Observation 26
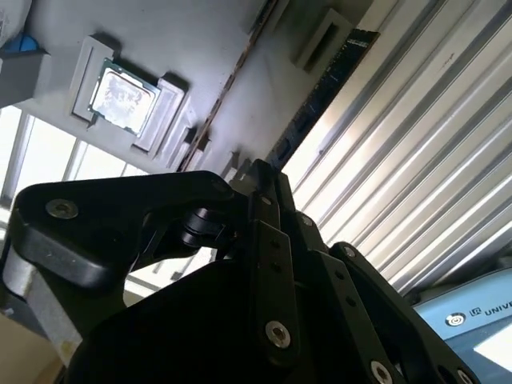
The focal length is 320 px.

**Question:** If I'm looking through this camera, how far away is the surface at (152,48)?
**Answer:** 7.7 inches

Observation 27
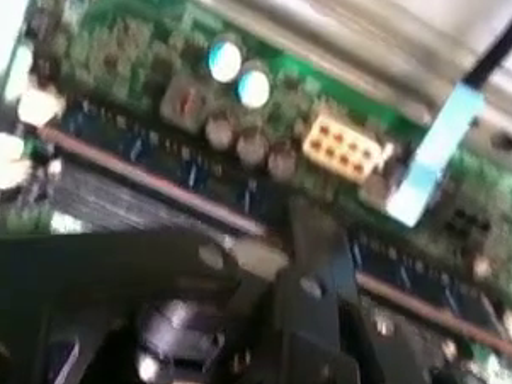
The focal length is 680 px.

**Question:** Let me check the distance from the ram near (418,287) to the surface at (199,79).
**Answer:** 3.1 inches

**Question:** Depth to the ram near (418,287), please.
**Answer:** 7.0 inches

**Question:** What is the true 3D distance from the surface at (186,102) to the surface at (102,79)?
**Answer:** 0.9 inches

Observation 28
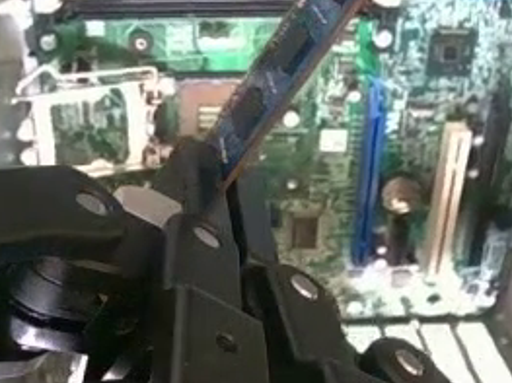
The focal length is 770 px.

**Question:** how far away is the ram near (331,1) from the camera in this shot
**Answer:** 5.8 inches

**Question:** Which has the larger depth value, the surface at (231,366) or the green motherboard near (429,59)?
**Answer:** the green motherboard near (429,59)

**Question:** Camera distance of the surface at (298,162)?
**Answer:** 15.7 inches

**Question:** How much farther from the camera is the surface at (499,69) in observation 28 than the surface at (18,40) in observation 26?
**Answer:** 7.8 inches

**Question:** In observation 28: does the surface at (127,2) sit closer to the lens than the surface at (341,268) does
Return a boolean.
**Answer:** true

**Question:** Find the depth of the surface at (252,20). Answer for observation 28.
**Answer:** 14.2 inches

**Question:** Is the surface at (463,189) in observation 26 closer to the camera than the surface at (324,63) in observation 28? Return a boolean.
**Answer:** true

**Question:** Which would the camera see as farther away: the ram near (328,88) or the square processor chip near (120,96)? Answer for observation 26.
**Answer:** the square processor chip

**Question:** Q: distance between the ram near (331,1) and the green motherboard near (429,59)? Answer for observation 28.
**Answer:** 9.5 inches

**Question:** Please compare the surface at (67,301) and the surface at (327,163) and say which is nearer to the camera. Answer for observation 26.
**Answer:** the surface at (67,301)

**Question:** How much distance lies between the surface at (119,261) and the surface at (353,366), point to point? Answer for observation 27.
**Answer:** 1.5 inches

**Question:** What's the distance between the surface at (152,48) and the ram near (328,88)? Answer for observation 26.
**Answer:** 4.6 inches

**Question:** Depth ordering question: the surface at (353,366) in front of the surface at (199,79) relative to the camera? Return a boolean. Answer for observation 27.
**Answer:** true

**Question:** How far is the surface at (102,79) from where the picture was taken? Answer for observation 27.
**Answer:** 7.1 inches

